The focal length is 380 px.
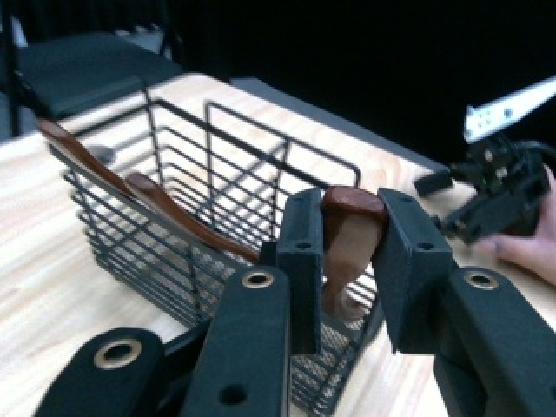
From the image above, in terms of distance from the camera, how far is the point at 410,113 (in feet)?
4.348

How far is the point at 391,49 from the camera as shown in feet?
4.087

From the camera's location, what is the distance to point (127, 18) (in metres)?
2.192

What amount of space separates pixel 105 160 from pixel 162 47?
796 millimetres

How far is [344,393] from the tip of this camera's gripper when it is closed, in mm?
190

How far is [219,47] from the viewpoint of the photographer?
138.5cm

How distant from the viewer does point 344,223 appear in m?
0.095

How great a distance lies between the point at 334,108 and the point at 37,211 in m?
1.316

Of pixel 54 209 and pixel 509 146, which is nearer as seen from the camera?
pixel 509 146

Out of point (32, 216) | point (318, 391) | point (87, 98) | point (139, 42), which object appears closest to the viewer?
point (318, 391)

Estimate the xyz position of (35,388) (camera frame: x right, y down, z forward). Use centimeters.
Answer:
(-15.2, 11.4, 25.2)

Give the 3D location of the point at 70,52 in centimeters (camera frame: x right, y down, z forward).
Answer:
(-53.1, -40.1, 102.1)

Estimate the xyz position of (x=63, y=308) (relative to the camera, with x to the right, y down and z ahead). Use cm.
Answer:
(-15.8, 7.4, 29.4)

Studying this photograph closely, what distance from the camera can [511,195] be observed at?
303mm

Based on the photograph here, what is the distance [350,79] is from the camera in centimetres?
140.9

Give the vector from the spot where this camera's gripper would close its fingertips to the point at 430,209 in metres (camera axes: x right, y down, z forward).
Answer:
(0.150, -0.007, 0.296)

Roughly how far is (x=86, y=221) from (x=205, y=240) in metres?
0.135

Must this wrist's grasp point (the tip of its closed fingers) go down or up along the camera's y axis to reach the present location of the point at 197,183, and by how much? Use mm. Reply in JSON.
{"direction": "up", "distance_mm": 34}

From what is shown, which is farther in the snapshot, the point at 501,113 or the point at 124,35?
the point at 124,35

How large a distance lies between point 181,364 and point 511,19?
4.128 ft

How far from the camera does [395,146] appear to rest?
1.434 meters

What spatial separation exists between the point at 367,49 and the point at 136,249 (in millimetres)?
1218

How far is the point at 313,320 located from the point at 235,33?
1.737 meters

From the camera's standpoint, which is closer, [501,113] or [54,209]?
[501,113]

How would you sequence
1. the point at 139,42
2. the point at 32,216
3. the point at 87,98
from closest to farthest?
the point at 32,216 < the point at 87,98 < the point at 139,42

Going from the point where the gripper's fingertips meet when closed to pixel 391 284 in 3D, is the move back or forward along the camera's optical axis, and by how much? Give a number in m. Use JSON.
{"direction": "back", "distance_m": 0.026}

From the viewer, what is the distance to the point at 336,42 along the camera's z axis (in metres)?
1.364
